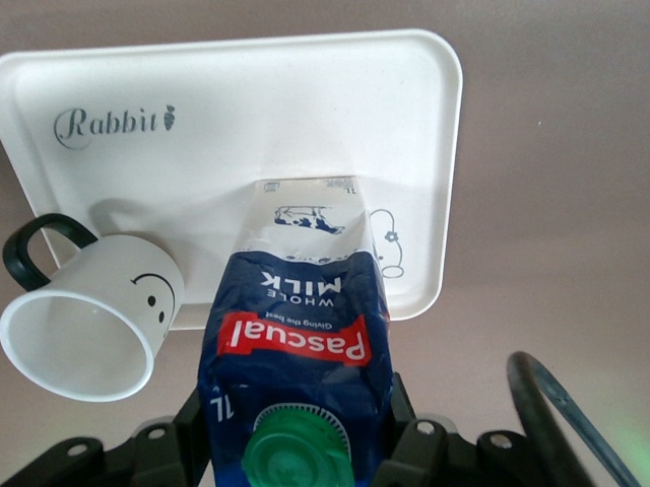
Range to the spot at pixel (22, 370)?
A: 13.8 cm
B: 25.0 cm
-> B: 25.0 cm
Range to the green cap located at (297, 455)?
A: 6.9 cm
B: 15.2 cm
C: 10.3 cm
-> C: 10.3 cm
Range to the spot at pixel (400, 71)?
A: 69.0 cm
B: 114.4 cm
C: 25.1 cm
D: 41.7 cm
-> C: 25.1 cm
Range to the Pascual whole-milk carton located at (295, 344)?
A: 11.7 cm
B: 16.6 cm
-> A: 11.7 cm
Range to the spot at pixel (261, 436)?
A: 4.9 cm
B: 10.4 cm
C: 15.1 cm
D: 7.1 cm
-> B: 10.4 cm
